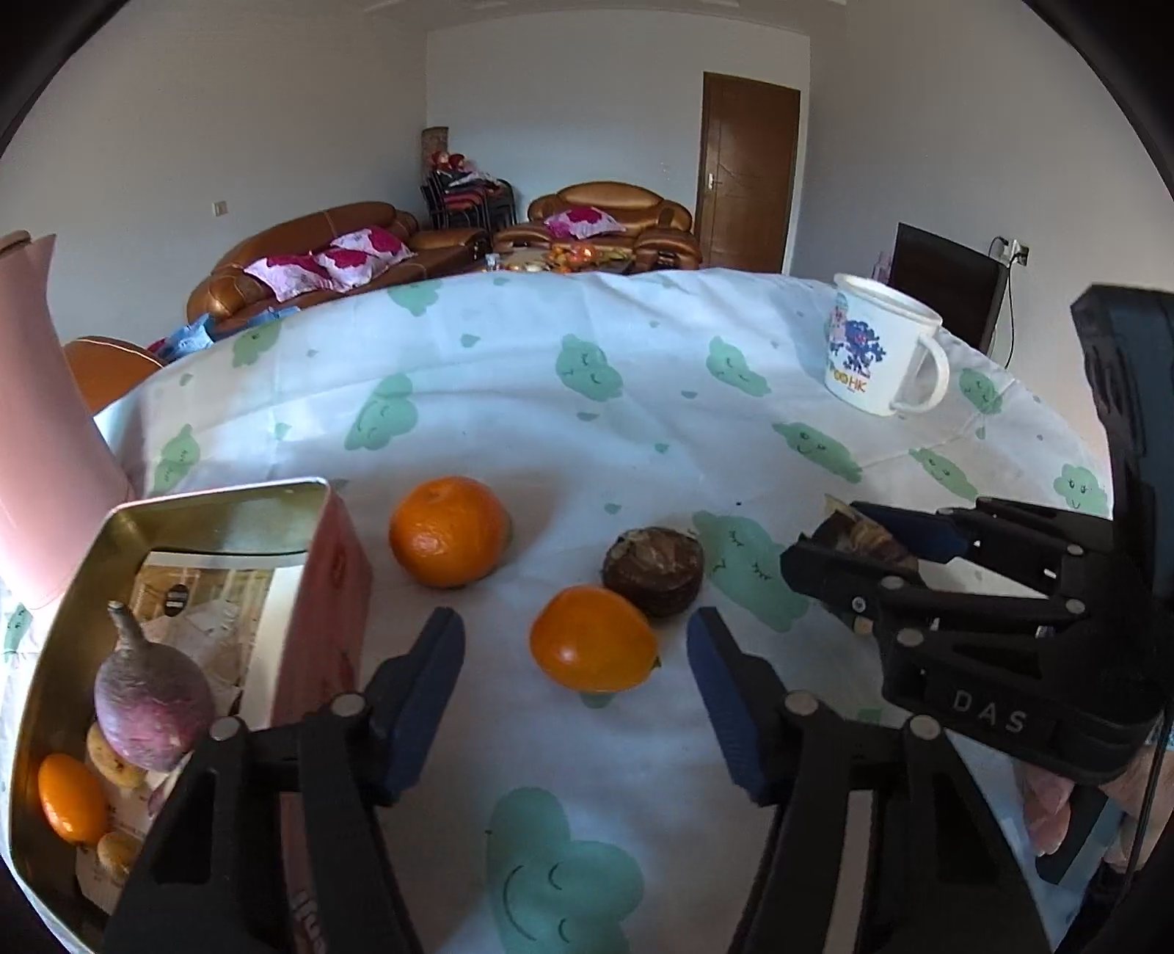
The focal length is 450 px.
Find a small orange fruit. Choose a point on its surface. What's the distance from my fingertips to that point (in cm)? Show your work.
Where the fingertips would meet: pixel (573, 619), depth ≈ 13.1 cm
Small orange fruit: pixel (595, 639), depth ≈ 13.0 cm
Forward = object depth - fingertip depth = 13.0 - 13.1 = -0.1 cm
Right of the fingertips ≈ 0.6 cm
Down from the fingertips ≈ 0.6 cm
Straight-line distance = sqrt(forward^2 + right^2 + down^2) = sqrt((-0.1)^2 + 0.6^2 + 0.6^2) = 0.9 cm
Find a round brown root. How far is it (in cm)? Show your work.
Pixel: (654, 573)
Edge pixels: (617, 539), (697, 596)
Size in the image = sqrt((697 - 617)^2 + (596 - 539)^2) = 98 px
Real size ≈ 3.8 cm
Depth = focal length * real size / size in the image = 450 * 3.8 / 98 = 17.4 cm
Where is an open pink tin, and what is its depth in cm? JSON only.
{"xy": [221, 507], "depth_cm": 15.3}
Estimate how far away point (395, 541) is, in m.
0.163
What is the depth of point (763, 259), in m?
3.489
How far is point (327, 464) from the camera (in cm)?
24.1
